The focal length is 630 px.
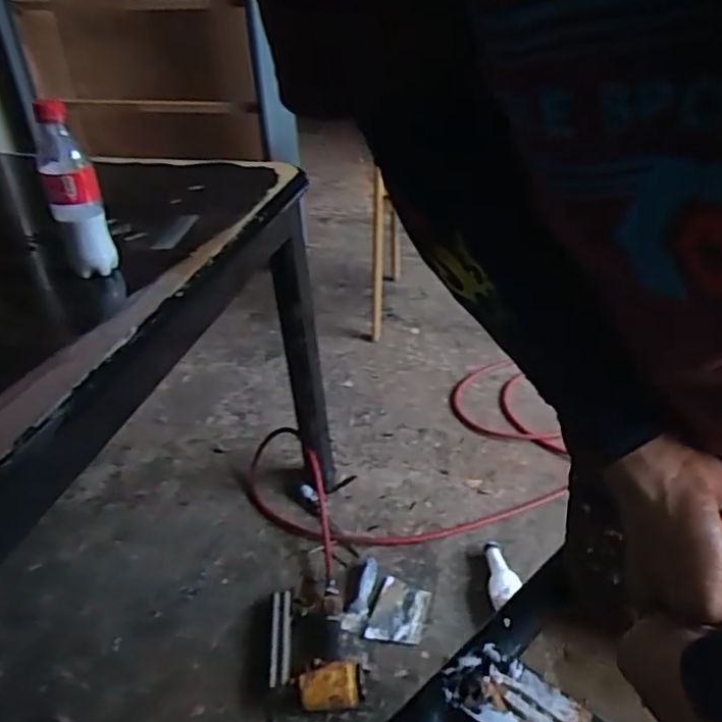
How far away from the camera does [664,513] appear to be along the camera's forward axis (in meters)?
0.327

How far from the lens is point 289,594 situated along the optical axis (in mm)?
1227

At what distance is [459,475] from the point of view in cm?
150.0

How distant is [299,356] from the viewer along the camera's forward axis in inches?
50.28

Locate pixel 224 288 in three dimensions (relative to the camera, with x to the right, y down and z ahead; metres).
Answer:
(-0.190, -0.102, 0.891)

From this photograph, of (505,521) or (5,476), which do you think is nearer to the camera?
(5,476)

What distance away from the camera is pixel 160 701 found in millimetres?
1099

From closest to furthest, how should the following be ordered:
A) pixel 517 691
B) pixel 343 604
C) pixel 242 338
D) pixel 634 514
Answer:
pixel 634 514 → pixel 517 691 → pixel 343 604 → pixel 242 338

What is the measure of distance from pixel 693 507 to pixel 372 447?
130.2 centimetres

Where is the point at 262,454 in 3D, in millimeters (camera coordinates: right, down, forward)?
(-239, 227, 1551)

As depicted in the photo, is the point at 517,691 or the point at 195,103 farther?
the point at 195,103

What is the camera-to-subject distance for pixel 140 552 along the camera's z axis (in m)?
1.374

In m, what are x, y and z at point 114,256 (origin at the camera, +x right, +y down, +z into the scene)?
(-0.293, -0.125, 0.763)

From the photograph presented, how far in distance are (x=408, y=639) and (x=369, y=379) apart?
84.8cm

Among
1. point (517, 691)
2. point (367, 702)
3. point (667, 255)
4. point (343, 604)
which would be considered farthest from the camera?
point (343, 604)

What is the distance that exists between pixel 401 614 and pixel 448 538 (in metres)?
0.210

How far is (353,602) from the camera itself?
1.213 m

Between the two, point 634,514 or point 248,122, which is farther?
point 248,122

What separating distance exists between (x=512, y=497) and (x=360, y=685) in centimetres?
57.1

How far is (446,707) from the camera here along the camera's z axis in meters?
0.492

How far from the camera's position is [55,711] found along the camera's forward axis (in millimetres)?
1097

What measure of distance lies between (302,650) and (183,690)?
212mm

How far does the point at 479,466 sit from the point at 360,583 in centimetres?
44.3
